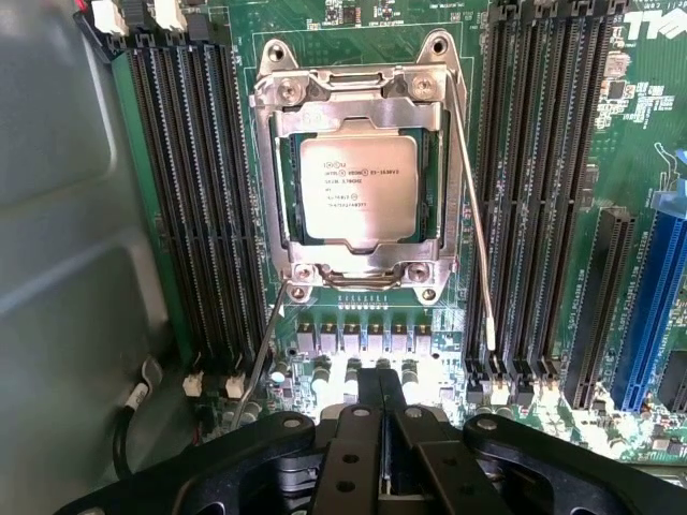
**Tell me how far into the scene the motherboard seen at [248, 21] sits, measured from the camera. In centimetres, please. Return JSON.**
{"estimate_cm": 15}

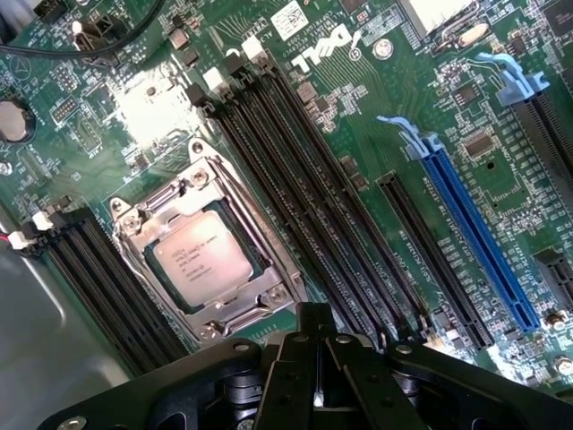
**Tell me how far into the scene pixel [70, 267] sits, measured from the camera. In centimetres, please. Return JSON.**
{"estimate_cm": 20}

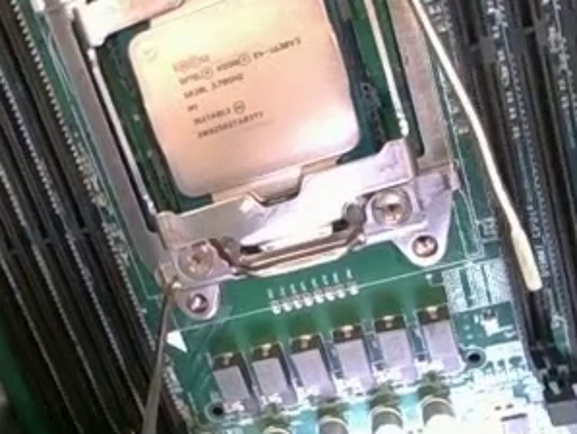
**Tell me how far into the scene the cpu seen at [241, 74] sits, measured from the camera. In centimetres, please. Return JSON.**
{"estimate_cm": 17}

